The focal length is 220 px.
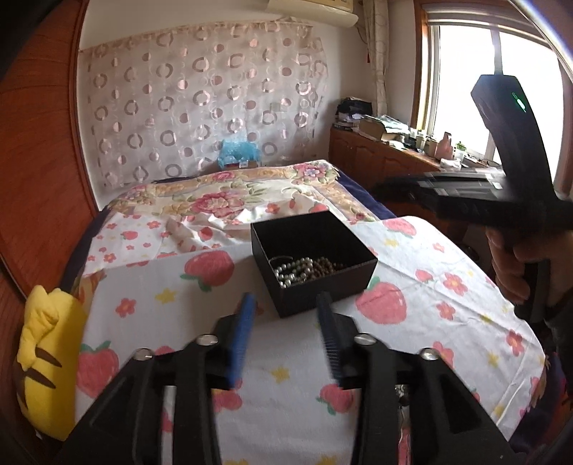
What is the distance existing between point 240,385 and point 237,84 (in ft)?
6.799

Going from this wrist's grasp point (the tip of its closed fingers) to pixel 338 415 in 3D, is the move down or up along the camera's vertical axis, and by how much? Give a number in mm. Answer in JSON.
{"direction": "down", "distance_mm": 127}

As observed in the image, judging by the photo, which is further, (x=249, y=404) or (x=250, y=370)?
(x=250, y=370)

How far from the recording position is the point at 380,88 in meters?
1.574

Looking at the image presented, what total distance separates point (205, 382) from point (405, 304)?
28.5 cm

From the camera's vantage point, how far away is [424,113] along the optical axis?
4.760 feet

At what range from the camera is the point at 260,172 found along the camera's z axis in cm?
133.1

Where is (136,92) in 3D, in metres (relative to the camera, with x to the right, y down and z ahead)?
(-1.261, -1.267, 1.197)

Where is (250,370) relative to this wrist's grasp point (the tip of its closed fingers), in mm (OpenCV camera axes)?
(-36, 93, 63)

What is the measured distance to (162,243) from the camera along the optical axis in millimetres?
771

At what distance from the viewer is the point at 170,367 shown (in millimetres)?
63

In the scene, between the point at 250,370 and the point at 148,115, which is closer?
the point at 250,370

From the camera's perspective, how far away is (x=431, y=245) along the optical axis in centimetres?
37.4

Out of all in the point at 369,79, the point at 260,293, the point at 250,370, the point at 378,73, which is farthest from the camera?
the point at 369,79

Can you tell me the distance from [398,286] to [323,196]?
927mm

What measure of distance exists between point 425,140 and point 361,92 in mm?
936

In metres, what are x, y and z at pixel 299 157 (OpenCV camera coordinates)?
(0.143, -0.874, 2.139)

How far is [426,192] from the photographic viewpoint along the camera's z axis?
130 millimetres

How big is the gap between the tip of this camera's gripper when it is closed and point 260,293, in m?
0.153

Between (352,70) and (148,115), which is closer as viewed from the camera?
(148,115)

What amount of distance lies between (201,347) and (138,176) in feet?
7.109

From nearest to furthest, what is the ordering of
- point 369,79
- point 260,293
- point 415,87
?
1. point 260,293
2. point 415,87
3. point 369,79

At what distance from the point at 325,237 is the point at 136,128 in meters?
1.980

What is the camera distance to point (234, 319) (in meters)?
0.092

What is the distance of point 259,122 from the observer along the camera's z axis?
1.822 metres

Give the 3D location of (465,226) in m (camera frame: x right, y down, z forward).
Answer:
(1.358, -0.127, 1.251)

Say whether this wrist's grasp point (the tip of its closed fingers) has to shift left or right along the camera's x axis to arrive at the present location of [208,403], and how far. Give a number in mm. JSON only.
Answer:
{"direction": "left", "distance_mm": 22}
